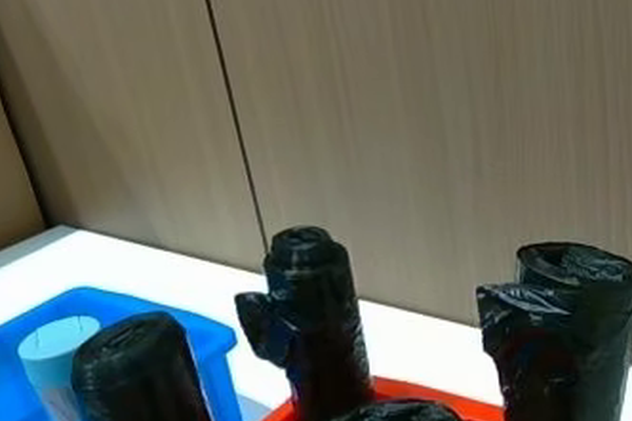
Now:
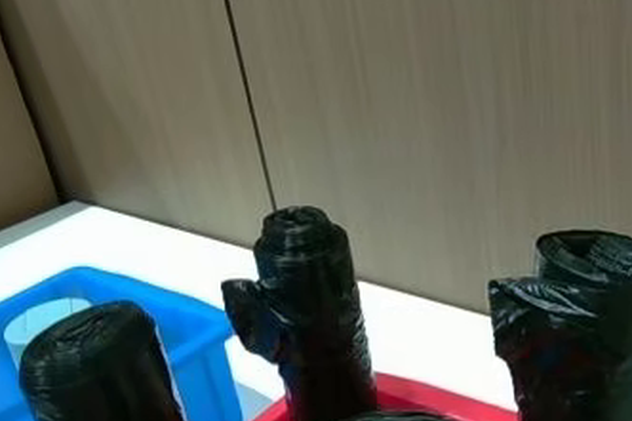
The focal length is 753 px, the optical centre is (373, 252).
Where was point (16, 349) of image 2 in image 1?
[30, 364]
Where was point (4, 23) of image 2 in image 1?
out of view
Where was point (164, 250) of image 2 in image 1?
[154, 270]
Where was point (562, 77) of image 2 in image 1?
[531, 104]
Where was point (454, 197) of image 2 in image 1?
[434, 214]
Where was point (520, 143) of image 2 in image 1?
[494, 164]
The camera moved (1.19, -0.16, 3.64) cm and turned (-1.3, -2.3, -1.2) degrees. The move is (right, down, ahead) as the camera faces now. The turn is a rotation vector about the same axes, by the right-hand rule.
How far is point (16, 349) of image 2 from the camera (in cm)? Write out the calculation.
In image 1: (30, 364)
Lens distortion: small
With the camera's turn undone = (30, 364) rotated by (1.3, 2.3, 1.2) degrees = (65, 338)
Parallax in x = 65 - 16 = 49 px
Pixels from centre = 65 - 373 = -308 px
Depth = (focal length * move right - pixels from centre * move ahead) / parallax = (753 * 1.19 - (-308) * 3.64) / 49 = (896.07 - (-1121.12)) / 49 = 2017.19 / 49 = 41.2 cm
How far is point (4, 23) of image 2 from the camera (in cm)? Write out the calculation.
In image 1: out of view, so can't triangulate
Estimated depth ≈ 82.3 cm
